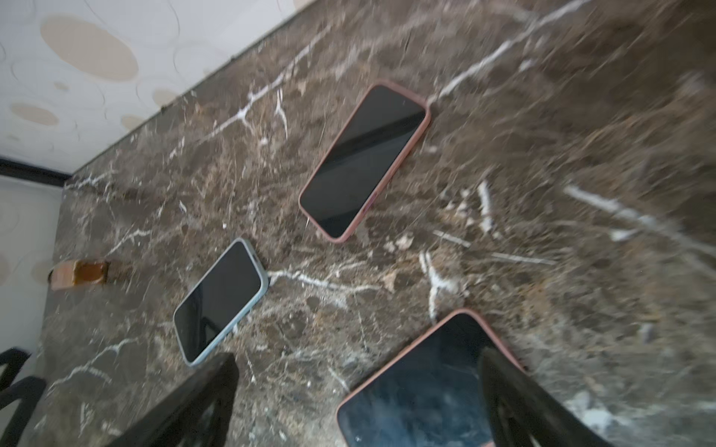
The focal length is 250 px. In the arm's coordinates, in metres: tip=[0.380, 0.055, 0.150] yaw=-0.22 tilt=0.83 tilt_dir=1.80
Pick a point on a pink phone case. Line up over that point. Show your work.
Pink phone case: pixel (473, 314)
Spot straight below the gripper: (422, 324)
Gap right in the image ≈ 0.040 m
Gap up in the image ≈ 0.010 m
Image right, in the arm's axes = (cos(yaw), sin(yaw)) = (cos(-0.22), sin(-0.22)) = (0.976, -0.218)
Image up, in the arm's axes = (-sin(yaw), cos(yaw)) = (0.218, 0.976)
Move = gap right × image right + gap up × image up = 0.040 × (0.976, -0.218) + 0.010 × (0.218, 0.976) = (0.041, 0.001) m
New position = tip + move = (0.380, 0.055) + (0.041, 0.001) = (0.421, 0.056) m
Distance to move = √(0.041² + 0.001²) = 0.041 m
Lined up before the move (within 0.02 m)? 0.041 ≥ 0.02, so no
